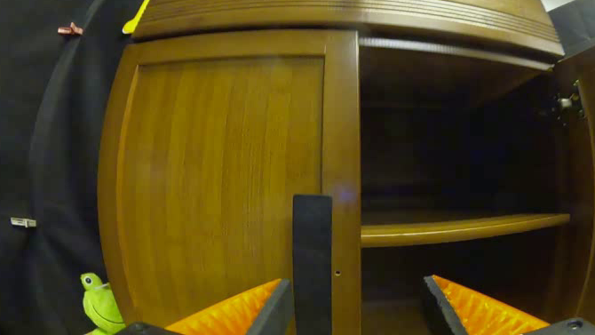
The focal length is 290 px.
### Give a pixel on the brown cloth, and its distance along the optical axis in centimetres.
I can't tell, because I don't see any brown cloth.

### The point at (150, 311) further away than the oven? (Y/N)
The camera can't see the oven from here.

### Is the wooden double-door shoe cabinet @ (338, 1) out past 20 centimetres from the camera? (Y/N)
Y.

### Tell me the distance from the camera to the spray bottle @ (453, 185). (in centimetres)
This image doesn't seem to have a spray bottle in it.

